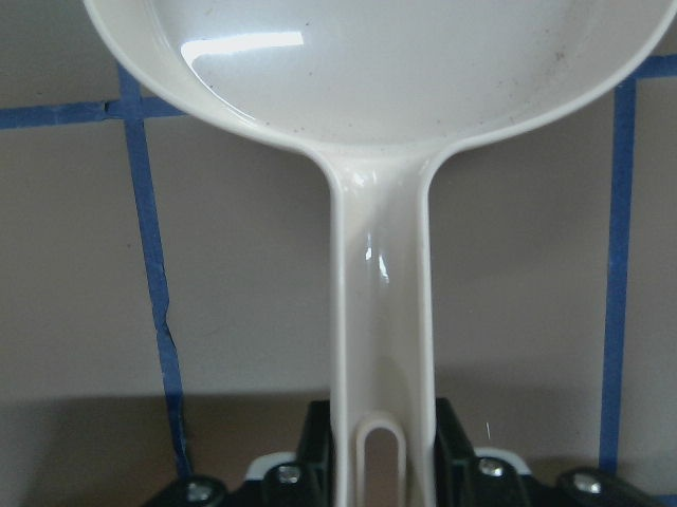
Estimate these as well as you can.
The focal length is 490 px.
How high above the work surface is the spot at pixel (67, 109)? 0.0 cm
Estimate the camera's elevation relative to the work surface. 24.8 cm
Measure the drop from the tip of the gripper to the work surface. 10.2 cm
